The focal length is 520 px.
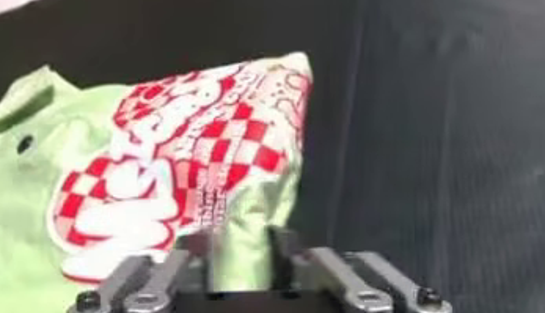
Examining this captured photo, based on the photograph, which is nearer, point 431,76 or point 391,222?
point 391,222

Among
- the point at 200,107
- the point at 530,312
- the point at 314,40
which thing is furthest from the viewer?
the point at 314,40

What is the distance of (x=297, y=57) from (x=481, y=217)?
0.14 metres

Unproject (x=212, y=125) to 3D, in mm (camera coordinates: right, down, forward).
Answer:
(-30, -15, 252)

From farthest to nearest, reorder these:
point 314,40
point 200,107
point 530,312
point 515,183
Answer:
point 314,40 > point 200,107 > point 515,183 > point 530,312

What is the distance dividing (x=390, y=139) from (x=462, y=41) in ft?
0.27

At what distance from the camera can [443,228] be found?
0.22 metres

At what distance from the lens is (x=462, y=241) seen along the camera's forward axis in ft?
0.69

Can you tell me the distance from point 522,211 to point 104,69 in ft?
1.18

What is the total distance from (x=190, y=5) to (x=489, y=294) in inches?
15.24

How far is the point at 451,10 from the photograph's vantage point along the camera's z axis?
32.9 cm

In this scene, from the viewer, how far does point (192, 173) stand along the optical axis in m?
0.23

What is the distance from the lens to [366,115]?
0.928 ft

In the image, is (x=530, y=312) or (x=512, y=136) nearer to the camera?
(x=530, y=312)

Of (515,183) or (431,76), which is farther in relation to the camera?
(431,76)

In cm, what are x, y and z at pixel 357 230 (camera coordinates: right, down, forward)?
(3.5, 3.1, 22.9)

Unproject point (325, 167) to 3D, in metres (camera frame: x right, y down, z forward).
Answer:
(0.026, 0.005, 0.264)

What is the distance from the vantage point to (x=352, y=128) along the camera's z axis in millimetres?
279

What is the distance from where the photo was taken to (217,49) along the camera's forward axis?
0.40 meters

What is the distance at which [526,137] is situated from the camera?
23.6cm

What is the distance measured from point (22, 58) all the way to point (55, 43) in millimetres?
44

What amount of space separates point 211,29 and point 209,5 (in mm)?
51

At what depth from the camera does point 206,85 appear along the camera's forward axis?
0.926 ft
